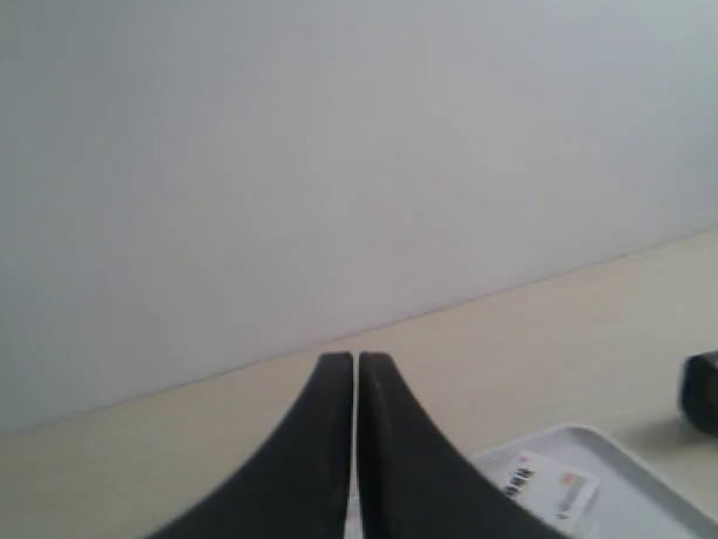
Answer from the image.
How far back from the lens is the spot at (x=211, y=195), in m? 0.619 m
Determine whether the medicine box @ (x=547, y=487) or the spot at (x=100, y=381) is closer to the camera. the medicine box @ (x=547, y=487)
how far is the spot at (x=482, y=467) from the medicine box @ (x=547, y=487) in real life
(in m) 0.088 m
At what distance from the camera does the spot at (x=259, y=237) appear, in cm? 65.7 cm
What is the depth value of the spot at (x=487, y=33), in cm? 66.2 cm
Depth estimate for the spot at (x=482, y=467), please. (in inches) 19.9 in
